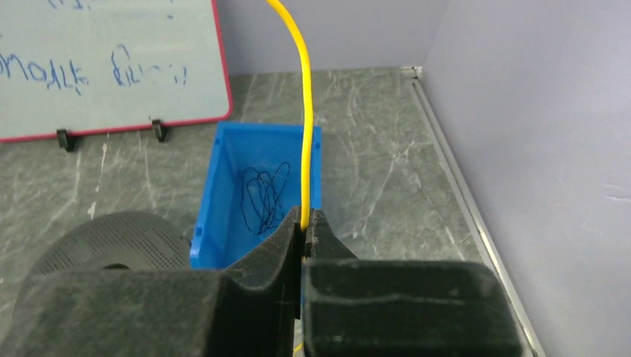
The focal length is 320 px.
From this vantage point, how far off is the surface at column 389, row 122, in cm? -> The depth is 65.0 cm.
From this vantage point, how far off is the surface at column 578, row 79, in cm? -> The depth is 39.1 cm.
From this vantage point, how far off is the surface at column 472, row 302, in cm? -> The depth is 3.1 cm.
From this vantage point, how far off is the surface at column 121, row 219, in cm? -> The depth is 43.1 cm.
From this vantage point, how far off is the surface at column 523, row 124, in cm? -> The depth is 48.3 cm.
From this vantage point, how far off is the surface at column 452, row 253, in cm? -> The depth is 51.4 cm.
